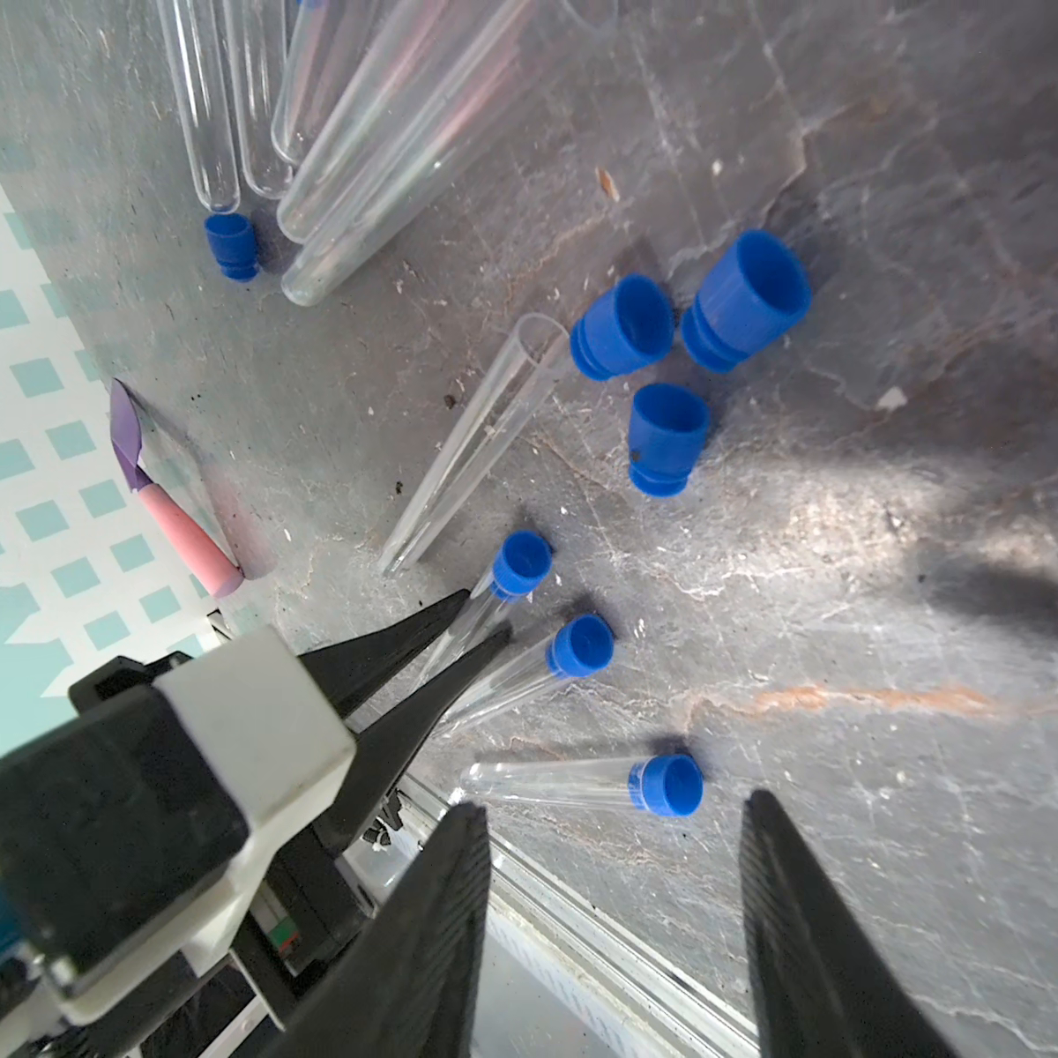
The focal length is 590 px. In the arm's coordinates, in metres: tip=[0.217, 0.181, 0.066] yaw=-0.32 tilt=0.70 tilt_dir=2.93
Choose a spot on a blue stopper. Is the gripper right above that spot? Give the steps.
Blue stopper: at (753, 295)
Spot straight below the gripper: (781, 641)
Offset right in the picture ≈ -0.007 m
Offset up in the picture ≈ 0.072 m
Picture right, in the arm's axes = (cos(yaw), sin(yaw)) = (cos(-0.32), sin(-0.32)) = (0.949, -0.315)
Picture up, in the arm's axes = (-sin(yaw), cos(yaw)) = (0.315, 0.949)
Move = offset right · picture right + offset up · picture up = -0.007 · (0.949, -0.315) + 0.072 · (0.315, 0.949) = (0.016, 0.071) m
New position = tip + move = (0.217, 0.181) + (0.016, 0.071) = (0.233, 0.252) m
Distance to move = √(0.016² + 0.071²) = 0.073 m
Lined up (within 0.02 m)? 0.073 ≥ 0.02, so no
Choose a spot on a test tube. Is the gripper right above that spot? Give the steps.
Test tube: at (529, 365)
Spot straight below the gripper: (781, 641)
Offset right in the picture ≈ -0.077 m
Offset up in the picture ≈ 0.045 m
Picture right, in the arm's axes = (cos(yaw), sin(yaw)) = (cos(-0.32), sin(-0.32)) = (0.949, -0.315)
Picture up, in the arm's axes = (-sin(yaw), cos(yaw)) = (0.315, 0.949)
Move = offset right · picture right + offset up · picture up = -0.077 · (0.949, -0.315) + 0.045 · (0.315, 0.949) = (-0.059, 0.067) m
New position = tip + move = (0.217, 0.181) + (-0.059, 0.067) = (0.158, 0.248) m
Distance to move = √((-0.059)² + 0.067²) = 0.089 m
Lined up (within 0.02 m)? 0.089 ≥ 0.02, so no
